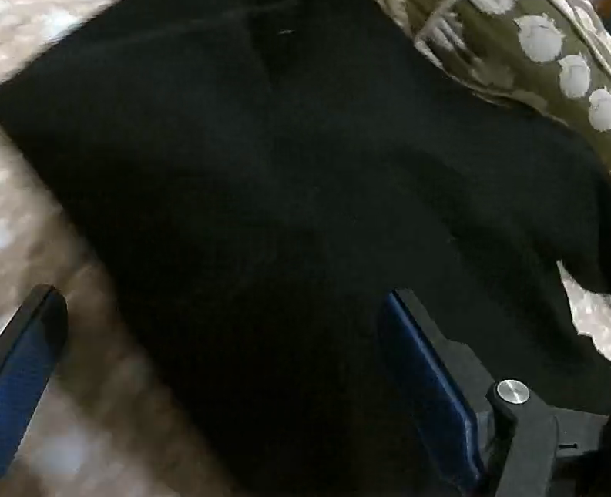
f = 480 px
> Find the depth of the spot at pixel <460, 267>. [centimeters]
19.2 centimetres
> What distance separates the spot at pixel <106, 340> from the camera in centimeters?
12.0 centimetres
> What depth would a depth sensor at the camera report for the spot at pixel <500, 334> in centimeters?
19.1 centimetres
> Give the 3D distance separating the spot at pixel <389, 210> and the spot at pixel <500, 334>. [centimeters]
7.5 centimetres
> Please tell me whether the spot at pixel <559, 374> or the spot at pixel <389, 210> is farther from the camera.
the spot at pixel <559, 374>
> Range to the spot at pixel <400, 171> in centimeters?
19.3 centimetres
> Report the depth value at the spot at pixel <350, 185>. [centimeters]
17.5 centimetres
